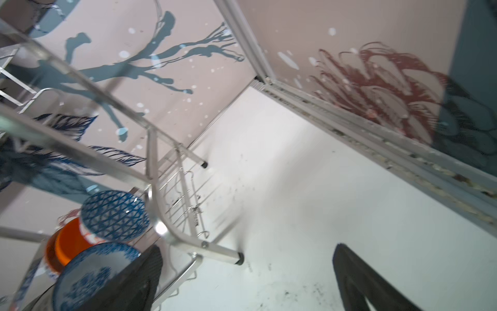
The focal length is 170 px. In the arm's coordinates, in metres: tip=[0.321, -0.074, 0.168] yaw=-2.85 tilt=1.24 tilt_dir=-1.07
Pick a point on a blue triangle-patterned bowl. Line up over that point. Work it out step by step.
Blue triangle-patterned bowl: pixel (115, 215)
Going straight down, the gripper lands at: (319, 283)
Offset right in the picture ~ -0.372 m
Offset up in the picture ~ 0.127 m
Picture right, in the arm's axes = (cos(yaw), sin(yaw)) = (cos(-2.85), sin(-2.85)) = (-0.958, -0.287)
Picture up, in the arm's axes = (-sin(yaw), cos(yaw)) = (0.287, -0.958)
Move = offset right * picture right + offset up * picture up = -0.372 * (-0.958, -0.287) + 0.127 * (0.287, -0.958) = (0.393, -0.015) m
Target = tip + move = (0.321, -0.074) + (0.393, -0.015) = (0.714, -0.089) m
Length of the move = sqrt(0.393**2 + (-0.015)**2) = 0.393 m
Lined up to begin with (within 0.02 m)? 0.393 >= 0.02, so no
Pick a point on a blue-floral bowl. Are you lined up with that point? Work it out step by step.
Blue-floral bowl: pixel (91, 272)
Going straight down, the gripper lands at: (319, 283)
Offset right in the picture ~ -0.302 m
Offset up in the picture ~ 0.022 m
Picture right, in the arm's axes = (cos(yaw), sin(yaw)) = (cos(-2.85), sin(-2.85)) = (-0.958, -0.287)
Picture up, in the arm's axes = (-sin(yaw), cos(yaw)) = (0.287, -0.958)
Move = offset right * picture right + offset up * picture up = -0.302 * (-0.958, -0.287) + 0.022 * (0.287, -0.958) = (0.296, 0.066) m
Target = tip + move = (0.321, -0.074) + (0.296, 0.066) = (0.617, -0.008) m
Length of the move = sqrt(0.296**2 + 0.066**2) = 0.303 m
Lined up (within 0.02 m)? 0.303 >= 0.02, so no
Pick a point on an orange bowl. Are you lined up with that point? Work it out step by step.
Orange bowl: pixel (69, 245)
Going straight down, the gripper lands at: (319, 283)
Offset right in the picture ~ -0.393 m
Offset up in the picture ~ 0.066 m
Picture right, in the arm's axes = (cos(yaw), sin(yaw)) = (cos(-2.85), sin(-2.85)) = (-0.958, -0.287)
Picture up, in the arm's axes = (-sin(yaw), cos(yaw)) = (0.287, -0.958)
Move = offset right * picture right + offset up * picture up = -0.393 * (-0.958, -0.287) + 0.066 * (0.287, -0.958) = (0.395, 0.050) m
Target = tip + move = (0.321, -0.074) + (0.395, 0.050) = (0.716, -0.024) m
Length of the move = sqrt(0.395**2 + 0.050**2) = 0.398 m
Lined up (within 0.02 m)? 0.398 >= 0.02, so no
